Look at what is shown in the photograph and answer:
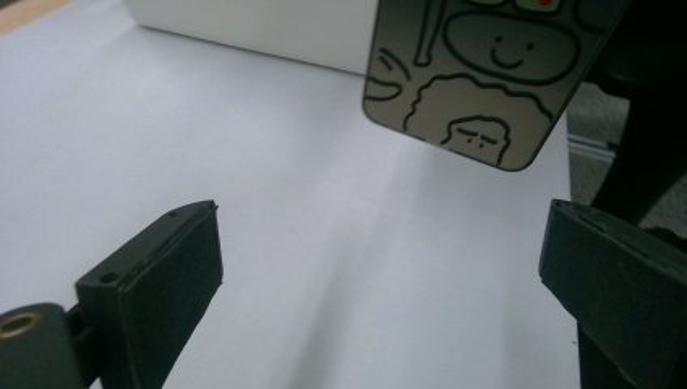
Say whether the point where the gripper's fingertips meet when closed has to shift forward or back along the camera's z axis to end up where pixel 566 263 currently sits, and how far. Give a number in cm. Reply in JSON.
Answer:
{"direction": "back", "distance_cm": 2.9}

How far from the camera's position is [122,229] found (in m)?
0.20

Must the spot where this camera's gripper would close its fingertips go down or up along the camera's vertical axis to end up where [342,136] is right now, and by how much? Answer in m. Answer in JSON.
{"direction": "up", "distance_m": 0.050}

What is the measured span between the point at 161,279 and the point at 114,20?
394 millimetres

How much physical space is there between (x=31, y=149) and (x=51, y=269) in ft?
0.34

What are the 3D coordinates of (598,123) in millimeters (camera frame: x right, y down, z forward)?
(762, -212, 1044)

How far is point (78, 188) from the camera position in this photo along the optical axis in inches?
8.72

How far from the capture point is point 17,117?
260mm

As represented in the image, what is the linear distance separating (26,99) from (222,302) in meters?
0.24

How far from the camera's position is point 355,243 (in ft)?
0.67

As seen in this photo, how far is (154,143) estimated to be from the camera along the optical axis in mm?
248

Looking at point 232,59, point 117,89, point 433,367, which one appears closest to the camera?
point 433,367

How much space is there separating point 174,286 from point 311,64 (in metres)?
0.28

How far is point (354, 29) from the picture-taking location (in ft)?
0.88

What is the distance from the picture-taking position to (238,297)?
0.600ft

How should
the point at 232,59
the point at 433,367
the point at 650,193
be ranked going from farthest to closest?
the point at 650,193
the point at 232,59
the point at 433,367

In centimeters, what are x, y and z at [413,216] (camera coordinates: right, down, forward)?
(4.3, 1.3, 21.8)

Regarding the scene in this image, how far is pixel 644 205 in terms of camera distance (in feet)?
1.43

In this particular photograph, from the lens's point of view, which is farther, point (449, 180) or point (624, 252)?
point (449, 180)

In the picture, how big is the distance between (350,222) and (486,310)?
0.09 meters

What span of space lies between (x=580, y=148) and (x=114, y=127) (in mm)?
1131

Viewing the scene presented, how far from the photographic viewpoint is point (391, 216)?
0.713ft

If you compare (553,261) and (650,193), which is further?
(650,193)

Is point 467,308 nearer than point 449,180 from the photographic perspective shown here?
Yes

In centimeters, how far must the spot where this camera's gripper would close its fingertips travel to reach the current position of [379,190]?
11.7

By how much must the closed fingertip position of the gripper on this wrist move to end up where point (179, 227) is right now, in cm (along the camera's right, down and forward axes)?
(-4.5, 0.0, -3.9)

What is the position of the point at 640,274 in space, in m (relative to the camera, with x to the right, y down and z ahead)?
(0.054, 0.015, 0.064)
